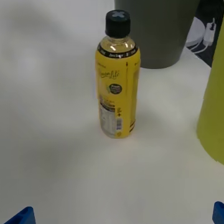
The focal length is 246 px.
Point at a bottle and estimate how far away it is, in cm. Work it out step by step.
Location: (117, 76)
Edges: (96, 73), (138, 73)
Span in pixels = 138 - 96 = 42 px
Physical span ≈ 6.1 cm
Depth = focal length · physical span / span in pixels = 246 · 6.1 / 42 = 35.7 cm
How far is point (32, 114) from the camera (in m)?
0.468
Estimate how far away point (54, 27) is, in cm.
66.9
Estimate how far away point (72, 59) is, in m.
0.582
